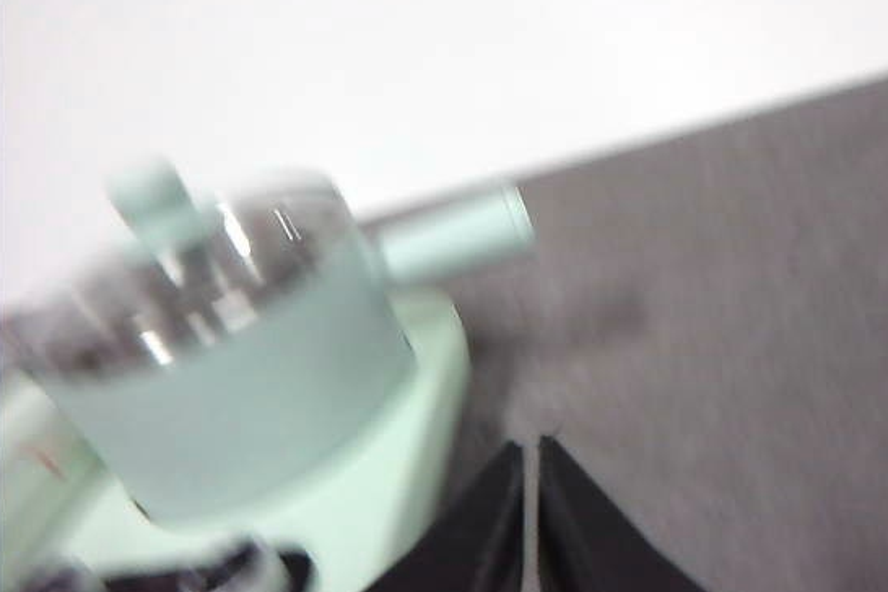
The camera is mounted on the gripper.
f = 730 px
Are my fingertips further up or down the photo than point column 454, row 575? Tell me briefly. The fingertips are further up in the photo.
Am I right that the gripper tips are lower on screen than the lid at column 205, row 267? Yes.
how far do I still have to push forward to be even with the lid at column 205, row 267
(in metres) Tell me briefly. 0.215 metres in the pointing direction.
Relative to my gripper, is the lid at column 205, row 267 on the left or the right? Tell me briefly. Left, I think.
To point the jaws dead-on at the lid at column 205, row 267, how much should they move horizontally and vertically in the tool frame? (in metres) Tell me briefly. Go 0.148 metres left and 0.041 metres down.
